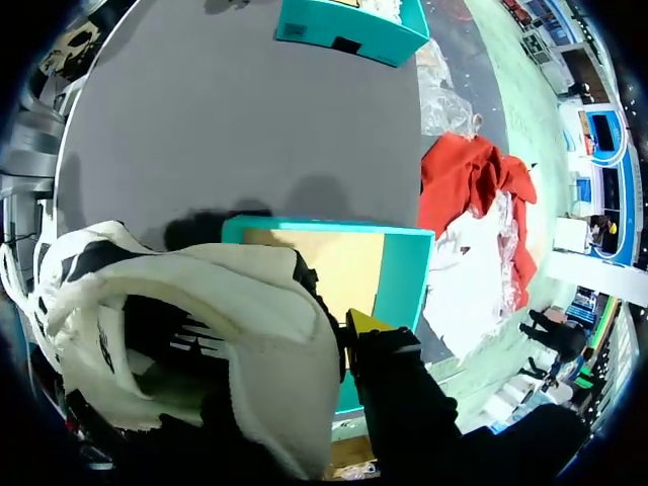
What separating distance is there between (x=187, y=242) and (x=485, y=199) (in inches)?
73.11

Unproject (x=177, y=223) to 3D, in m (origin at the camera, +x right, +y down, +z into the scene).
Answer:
(-0.278, -0.018, 0.325)

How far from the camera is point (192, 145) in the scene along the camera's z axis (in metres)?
0.315

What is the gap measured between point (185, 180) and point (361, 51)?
18.15 inches

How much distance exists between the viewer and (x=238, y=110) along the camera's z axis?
0.329 metres

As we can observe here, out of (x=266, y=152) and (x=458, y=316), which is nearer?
(x=266, y=152)

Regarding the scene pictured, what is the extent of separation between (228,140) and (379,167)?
299 millimetres

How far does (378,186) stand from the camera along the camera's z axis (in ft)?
1.385

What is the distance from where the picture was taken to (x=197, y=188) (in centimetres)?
33.0

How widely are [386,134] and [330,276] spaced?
319 millimetres

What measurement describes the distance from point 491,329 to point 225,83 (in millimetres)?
2738

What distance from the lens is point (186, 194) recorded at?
12.79 inches

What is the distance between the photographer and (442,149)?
52.25 inches

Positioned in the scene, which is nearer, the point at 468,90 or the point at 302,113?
the point at 302,113

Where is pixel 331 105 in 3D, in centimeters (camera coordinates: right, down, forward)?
(0.6, -25.4, 37.5)

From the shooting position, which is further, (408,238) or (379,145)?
(379,145)

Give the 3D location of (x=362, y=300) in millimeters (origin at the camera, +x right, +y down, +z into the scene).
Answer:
(72, 142, 437)

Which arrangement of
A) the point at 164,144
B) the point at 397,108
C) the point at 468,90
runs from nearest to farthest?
the point at 164,144 → the point at 397,108 → the point at 468,90

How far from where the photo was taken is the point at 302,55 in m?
0.341

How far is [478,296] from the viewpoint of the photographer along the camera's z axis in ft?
5.097

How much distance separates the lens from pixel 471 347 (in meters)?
1.712

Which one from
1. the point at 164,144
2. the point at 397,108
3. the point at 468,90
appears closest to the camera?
the point at 164,144

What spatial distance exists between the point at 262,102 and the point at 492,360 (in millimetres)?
3870
